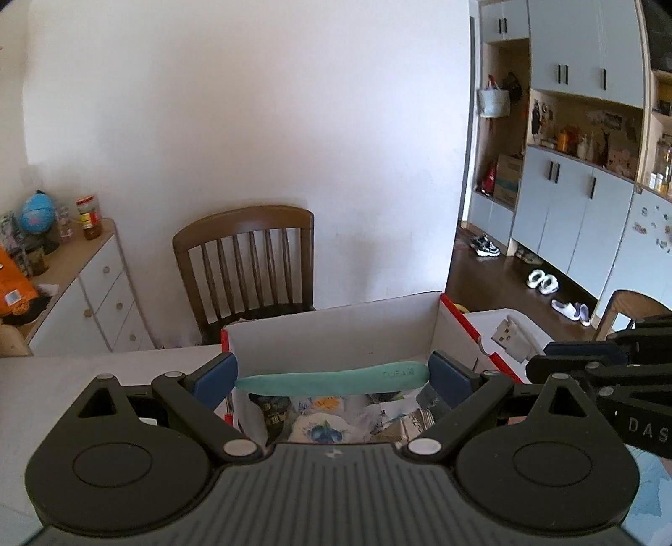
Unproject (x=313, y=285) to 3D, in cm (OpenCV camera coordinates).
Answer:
(-7.4, 4.1, 108.3)

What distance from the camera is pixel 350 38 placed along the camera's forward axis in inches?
29.55

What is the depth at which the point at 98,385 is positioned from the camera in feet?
0.23

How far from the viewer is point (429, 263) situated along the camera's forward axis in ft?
4.09

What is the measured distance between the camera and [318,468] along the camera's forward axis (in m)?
0.05

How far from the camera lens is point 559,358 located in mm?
133

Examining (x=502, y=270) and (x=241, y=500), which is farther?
(x=502, y=270)

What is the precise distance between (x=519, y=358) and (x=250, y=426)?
0.962 ft

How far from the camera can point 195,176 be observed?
87.7 cm

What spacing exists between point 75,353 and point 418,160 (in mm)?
1202

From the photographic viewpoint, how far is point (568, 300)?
5.568ft

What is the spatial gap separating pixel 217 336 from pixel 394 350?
2.395 feet

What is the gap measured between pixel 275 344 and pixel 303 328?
1.52 inches

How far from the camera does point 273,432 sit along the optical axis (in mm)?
312

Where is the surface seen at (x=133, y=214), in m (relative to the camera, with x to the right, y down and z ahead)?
(-0.678, -0.200, 0.874)

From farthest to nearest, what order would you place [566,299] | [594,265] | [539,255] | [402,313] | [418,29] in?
[539,255]
[566,299]
[594,265]
[418,29]
[402,313]

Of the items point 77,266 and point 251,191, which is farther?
point 251,191

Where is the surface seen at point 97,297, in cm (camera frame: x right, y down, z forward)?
(-69.6, 7.0, 71.3)

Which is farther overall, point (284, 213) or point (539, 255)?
point (539, 255)

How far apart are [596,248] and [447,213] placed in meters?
1.26

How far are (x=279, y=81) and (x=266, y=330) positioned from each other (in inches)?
30.78

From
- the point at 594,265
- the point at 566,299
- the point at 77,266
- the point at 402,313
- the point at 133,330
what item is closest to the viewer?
the point at 402,313

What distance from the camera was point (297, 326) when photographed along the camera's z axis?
35.9cm
